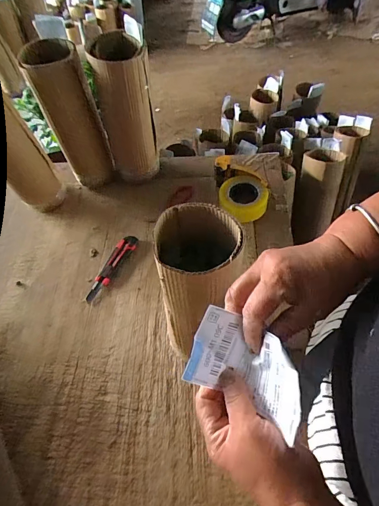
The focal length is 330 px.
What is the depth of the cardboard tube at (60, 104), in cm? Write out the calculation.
Edges: (38, 39), (109, 182)
Actual size across the view ≈ 38.0 cm
Size in pixels = √((109 − 38)² + (182 − 39)²) = 160 px
Distance = focal length × actual size / size in pixels = 330 × 38.0 / 160 = 78.4 cm
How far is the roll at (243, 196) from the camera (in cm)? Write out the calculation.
Edges: (218, 198), (268, 198)
Actual size across the view ≈ 12.5 cm
Size in pixels = 268 − 218 = 50 px
Distance = focal length × actual size / size in pixels = 330 × 12.5 / 50 = 82.5 cm
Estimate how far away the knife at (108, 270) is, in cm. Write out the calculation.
Edges: (134, 236), (85, 301)
Actual size across the view ≈ 18.5 cm
Size in pixels = √((134 − 85)² + (301 − 236)²) = 81 px
Distance = focal length × actual size / size in pixels = 330 × 18.5 / 81 = 75.4 cm
